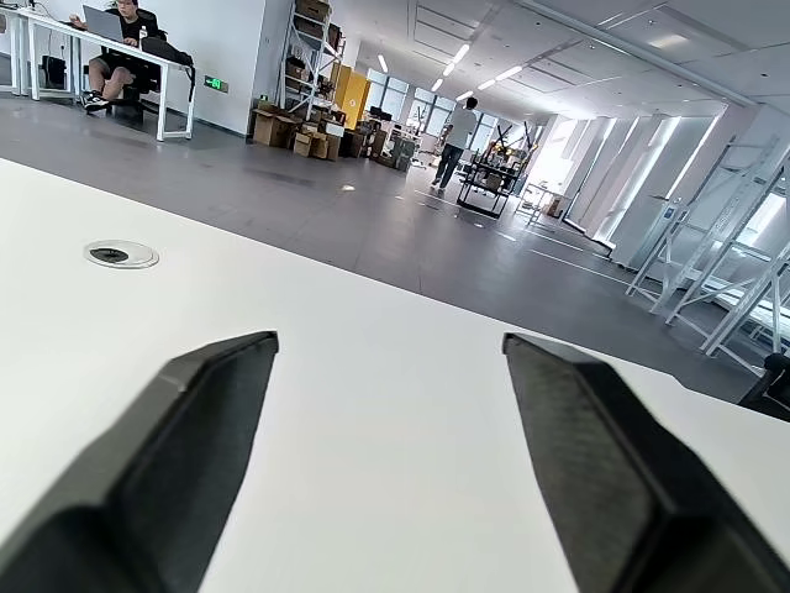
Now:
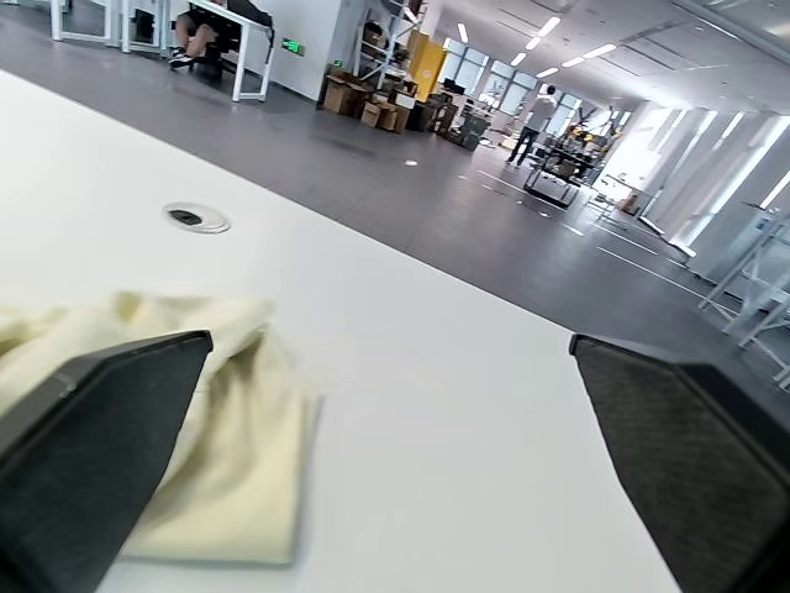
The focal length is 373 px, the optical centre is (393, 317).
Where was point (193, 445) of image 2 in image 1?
hidden
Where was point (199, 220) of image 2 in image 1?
[124, 256]
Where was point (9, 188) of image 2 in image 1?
out of view
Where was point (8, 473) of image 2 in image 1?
on the gripper
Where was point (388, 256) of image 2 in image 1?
[326, 273]
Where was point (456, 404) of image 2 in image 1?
[402, 402]
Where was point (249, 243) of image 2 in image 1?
[181, 274]
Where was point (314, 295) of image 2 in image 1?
[252, 317]
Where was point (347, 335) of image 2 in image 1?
[289, 351]
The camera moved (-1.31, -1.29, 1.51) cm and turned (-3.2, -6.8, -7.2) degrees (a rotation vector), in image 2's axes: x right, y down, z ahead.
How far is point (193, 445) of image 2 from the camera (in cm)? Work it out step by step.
Match in image 1: hidden, so can't triangulate
Estimated depth ≈ 18.6 cm
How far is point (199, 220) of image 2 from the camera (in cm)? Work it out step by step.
Match in image 1: (124, 256)
Lens distortion: small
Without the rotation = (124, 256) rotated by (3.2, 6.8, 7.2) degrees = (193, 211)
Parallax in y = 211 − 220 = -9 px, too small to triangulate
Estimated depth ≈ 35.9 cm
